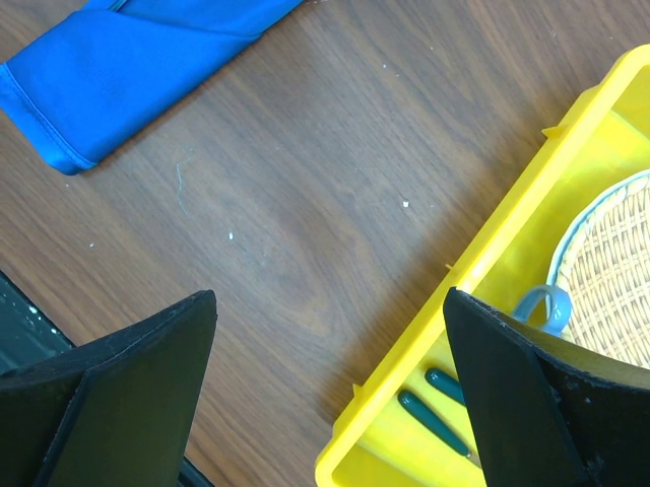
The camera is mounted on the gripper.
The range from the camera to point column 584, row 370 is 0.073m.
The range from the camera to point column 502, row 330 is 0.101m.
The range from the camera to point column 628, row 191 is 0.273m.
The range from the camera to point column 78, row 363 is 0.079m.
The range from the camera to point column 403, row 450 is 0.350m.
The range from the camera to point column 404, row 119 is 0.306m.
